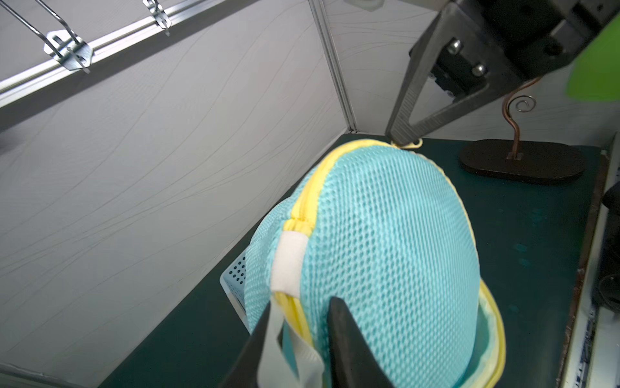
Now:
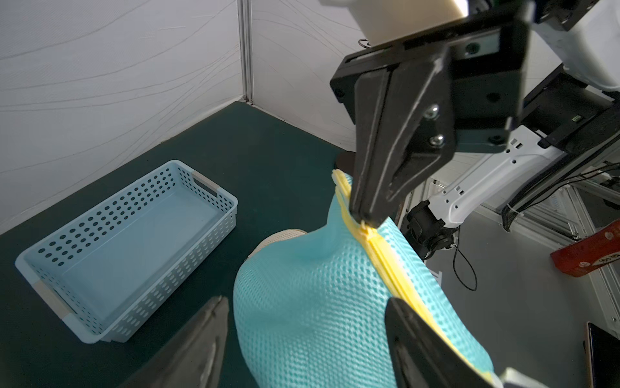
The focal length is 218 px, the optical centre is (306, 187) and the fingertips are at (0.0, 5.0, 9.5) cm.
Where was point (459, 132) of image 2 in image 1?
[518, 58]
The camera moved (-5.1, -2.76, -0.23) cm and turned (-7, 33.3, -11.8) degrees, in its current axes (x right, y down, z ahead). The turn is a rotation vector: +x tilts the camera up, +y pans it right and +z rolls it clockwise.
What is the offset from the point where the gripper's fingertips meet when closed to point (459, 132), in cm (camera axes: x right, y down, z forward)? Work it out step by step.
Match in image 1: (518, 58)
Lens distortion: small
With the camera's turn undone = (518, 58) rotated by (7, -33.3, 11.8) degrees = (371, 90)
Disparity in x = 371 - 459 = -88 px
Pixels from centre = 371 - 306 = 65 px
Depth = (focal length * move right - pixels from centre * move ahead) / disparity = (218 * (-5.1) - 65 * (-0.23)) / (-88) = (-1111.8 - (-14.95)) / (-88) = -1096.85 / (-88) = 12.5 cm
Right of the camera ≈ 8.8 cm
Down from the camera ≈ -2.9 cm
Offset = (right, down, depth) - fingertips = (8.8, -2.9, 12.5) - (0.0, 5.0, 9.5) = (8.8, -7.9, 3.0) cm
If I closed now, would that point be between the fingertips? no
